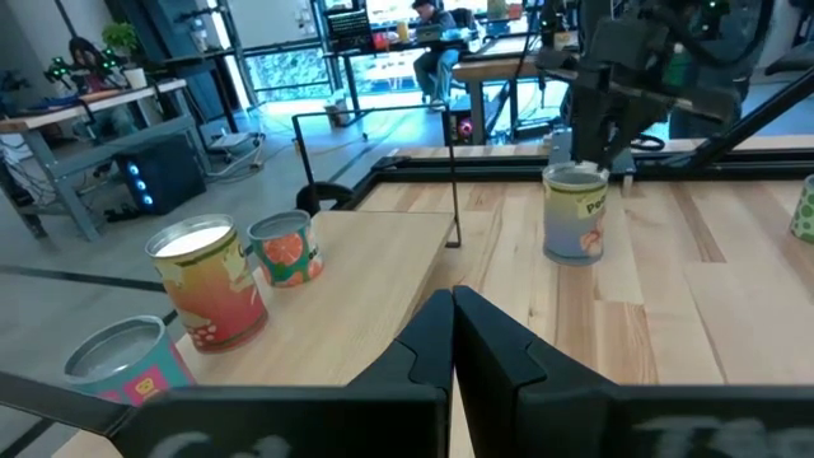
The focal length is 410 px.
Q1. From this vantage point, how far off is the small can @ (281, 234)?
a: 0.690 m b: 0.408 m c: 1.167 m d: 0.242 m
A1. b: 0.408 m

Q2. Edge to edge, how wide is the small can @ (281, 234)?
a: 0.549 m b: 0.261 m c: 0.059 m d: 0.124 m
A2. c: 0.059 m

